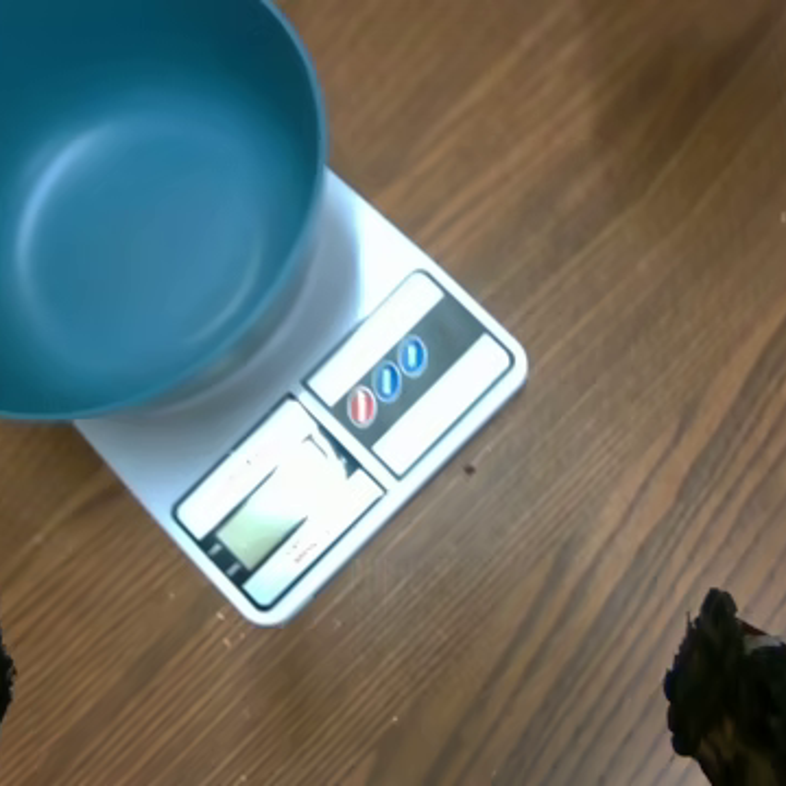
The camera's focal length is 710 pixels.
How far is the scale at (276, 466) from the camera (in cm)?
28.4
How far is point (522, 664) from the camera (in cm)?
27.1
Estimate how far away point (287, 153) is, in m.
0.270
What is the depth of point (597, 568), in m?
0.275
